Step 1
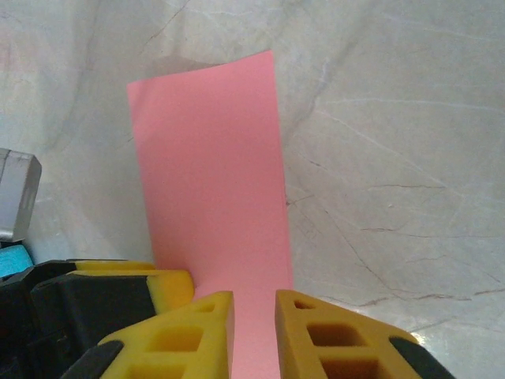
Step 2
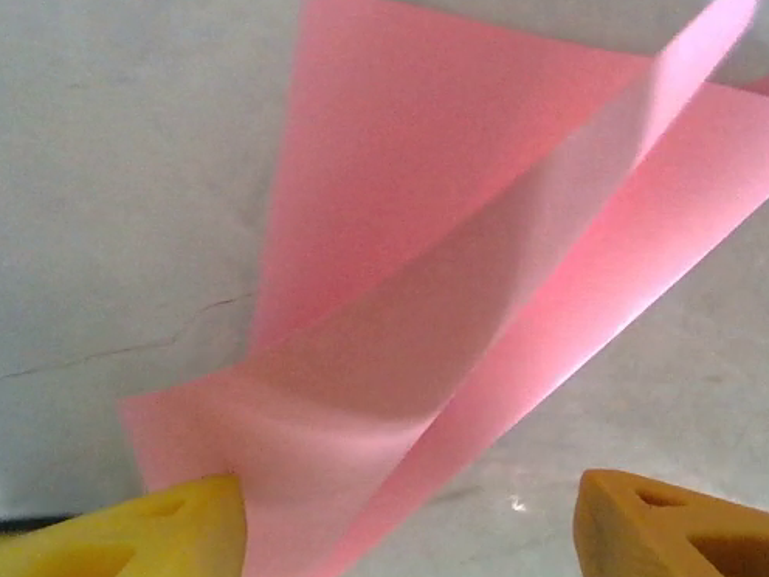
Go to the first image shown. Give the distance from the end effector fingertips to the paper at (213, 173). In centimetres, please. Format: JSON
{"answer_cm": 8.9}
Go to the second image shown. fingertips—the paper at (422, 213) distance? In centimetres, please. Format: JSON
{"answer_cm": 5.0}
